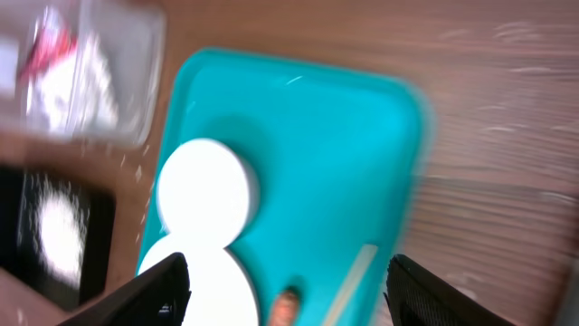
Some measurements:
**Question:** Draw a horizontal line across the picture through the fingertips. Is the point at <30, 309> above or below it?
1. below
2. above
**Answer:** 1

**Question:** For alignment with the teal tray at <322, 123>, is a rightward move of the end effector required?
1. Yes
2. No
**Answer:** 1

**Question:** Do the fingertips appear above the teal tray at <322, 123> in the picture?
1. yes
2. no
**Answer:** 2

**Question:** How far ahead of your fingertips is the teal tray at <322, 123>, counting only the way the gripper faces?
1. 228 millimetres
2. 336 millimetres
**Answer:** 1

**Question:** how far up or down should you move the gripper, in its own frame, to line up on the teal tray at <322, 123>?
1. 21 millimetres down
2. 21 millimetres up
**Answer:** 1

